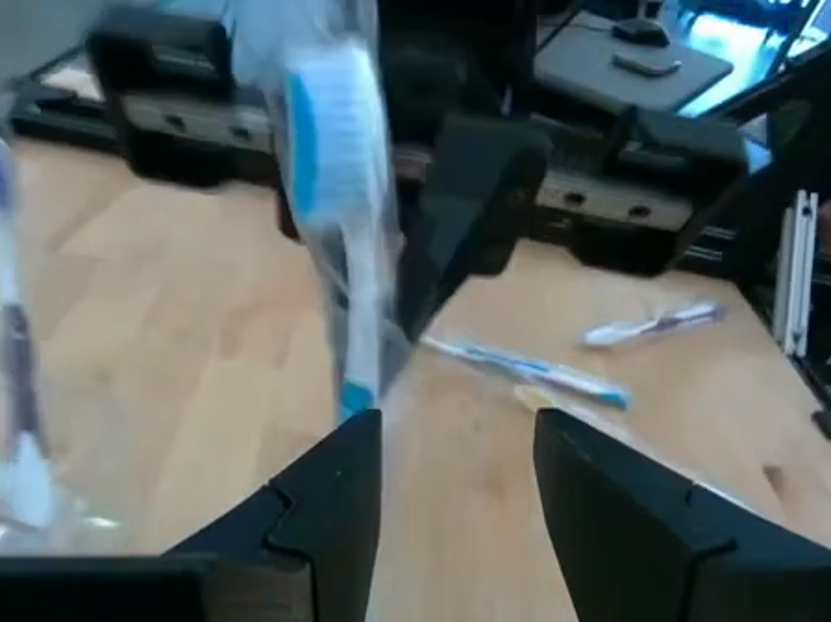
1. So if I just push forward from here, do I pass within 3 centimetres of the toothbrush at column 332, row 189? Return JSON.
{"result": false}
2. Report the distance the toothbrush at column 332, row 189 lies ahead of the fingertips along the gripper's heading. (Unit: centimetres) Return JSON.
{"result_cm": 2}
